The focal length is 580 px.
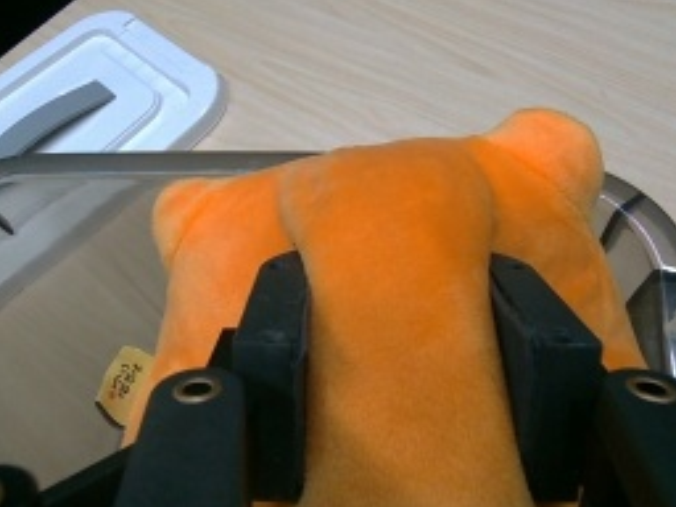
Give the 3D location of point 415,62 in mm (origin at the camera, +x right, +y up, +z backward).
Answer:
(50, 124, -371)

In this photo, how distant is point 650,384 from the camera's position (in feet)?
0.229

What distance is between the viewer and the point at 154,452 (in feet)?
0.192

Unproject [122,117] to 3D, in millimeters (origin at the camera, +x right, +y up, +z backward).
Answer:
(-145, 91, -387)

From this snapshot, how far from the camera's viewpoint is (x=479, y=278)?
9.4 centimetres

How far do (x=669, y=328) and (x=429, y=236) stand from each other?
2.53 inches

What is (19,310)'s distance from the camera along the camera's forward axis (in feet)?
1.078

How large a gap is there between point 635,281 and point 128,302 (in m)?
0.260

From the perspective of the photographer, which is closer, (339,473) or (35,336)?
(339,473)

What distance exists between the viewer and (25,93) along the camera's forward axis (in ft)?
1.402

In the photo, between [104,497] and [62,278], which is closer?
[104,497]

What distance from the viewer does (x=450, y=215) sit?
0.345 feet

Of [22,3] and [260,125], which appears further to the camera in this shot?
[22,3]

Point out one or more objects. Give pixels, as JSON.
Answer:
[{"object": "small tag", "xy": [125, 381]}]

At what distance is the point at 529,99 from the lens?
33.9cm

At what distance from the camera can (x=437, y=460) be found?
7.5 cm

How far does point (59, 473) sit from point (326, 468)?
0.822 feet
